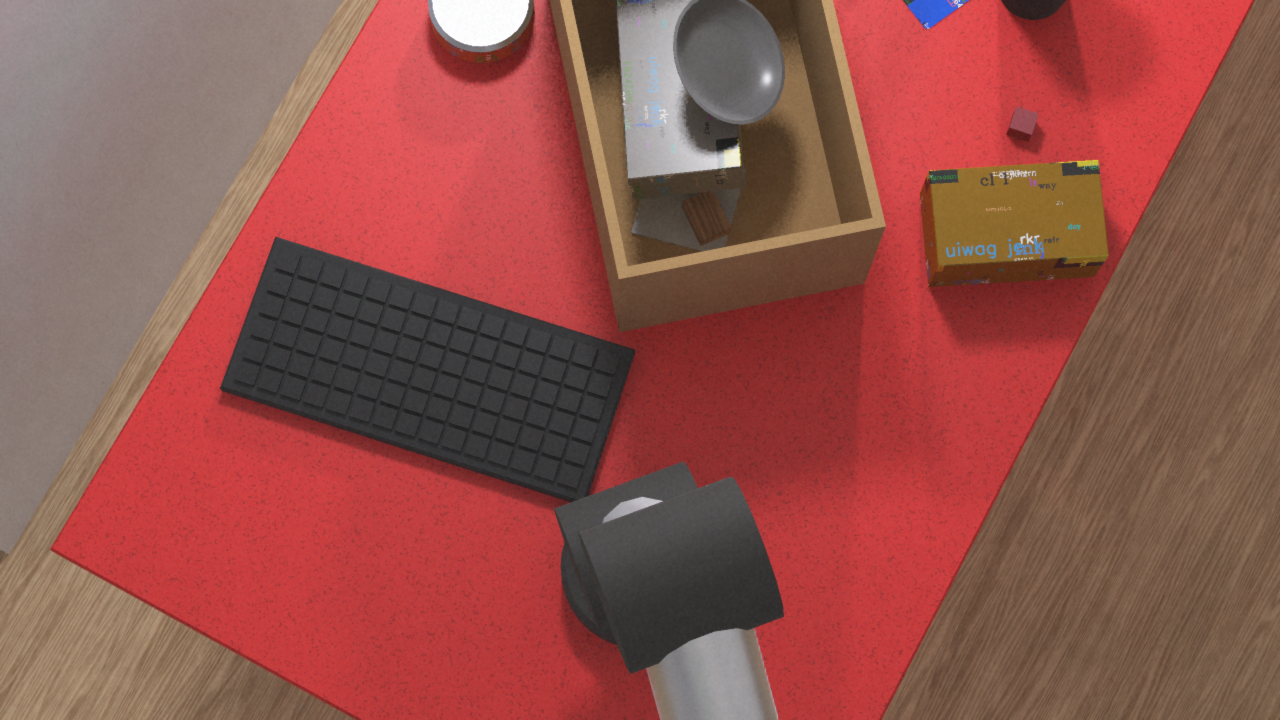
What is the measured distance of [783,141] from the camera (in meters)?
2.081

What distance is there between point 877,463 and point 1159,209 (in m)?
0.836

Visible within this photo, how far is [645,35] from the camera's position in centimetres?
202.5

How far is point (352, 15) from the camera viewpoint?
2.781 m

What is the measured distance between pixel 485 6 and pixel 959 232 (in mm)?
421

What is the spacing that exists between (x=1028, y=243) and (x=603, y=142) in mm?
351

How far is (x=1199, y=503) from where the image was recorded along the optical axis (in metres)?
2.671

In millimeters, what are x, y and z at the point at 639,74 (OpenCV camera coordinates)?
(0, -223, 2014)

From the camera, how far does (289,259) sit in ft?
6.700

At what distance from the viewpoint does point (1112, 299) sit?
2.718 metres

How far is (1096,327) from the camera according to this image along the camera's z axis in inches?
106.73

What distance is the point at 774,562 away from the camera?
79.10 inches

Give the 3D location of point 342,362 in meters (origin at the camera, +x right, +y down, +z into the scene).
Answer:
(-0.233, 0.002, 2.024)

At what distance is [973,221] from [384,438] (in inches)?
19.24
